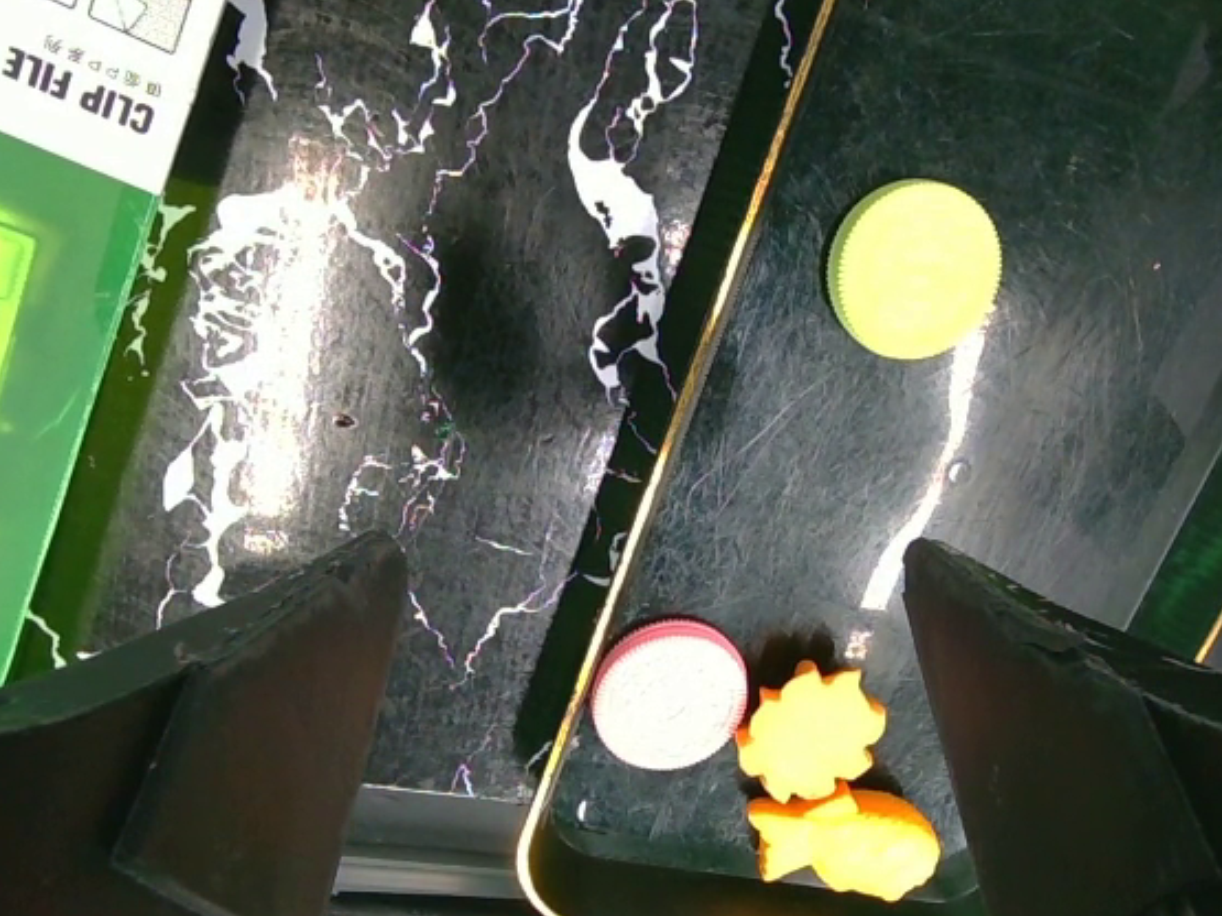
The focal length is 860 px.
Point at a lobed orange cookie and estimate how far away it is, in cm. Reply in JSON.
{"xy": [806, 740], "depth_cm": 24.4}
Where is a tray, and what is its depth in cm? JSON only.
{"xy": [1139, 102], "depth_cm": 22.2}
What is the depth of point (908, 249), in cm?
21.1
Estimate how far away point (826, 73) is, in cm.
20.6
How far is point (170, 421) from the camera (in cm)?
20.4
